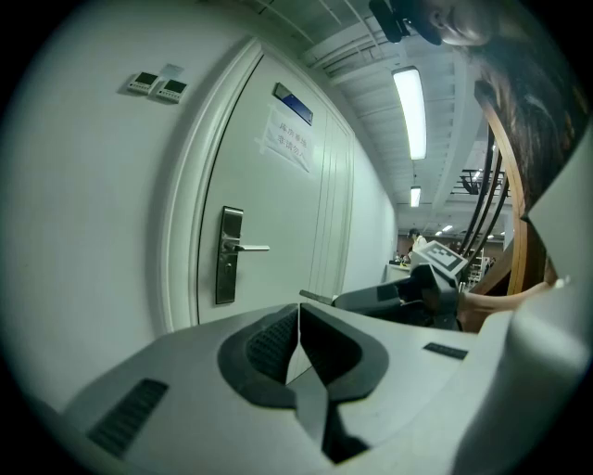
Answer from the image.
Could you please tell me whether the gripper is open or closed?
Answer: It looks closed or nearly closed.
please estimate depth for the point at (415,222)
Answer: 347.7 cm
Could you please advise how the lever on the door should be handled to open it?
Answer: Press down gently, then push or pull.
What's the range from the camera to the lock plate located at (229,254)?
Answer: 43.4 cm
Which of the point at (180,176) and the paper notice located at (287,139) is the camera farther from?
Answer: the paper notice located at (287,139)
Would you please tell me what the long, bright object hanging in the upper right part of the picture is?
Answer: It is a ceiling light.
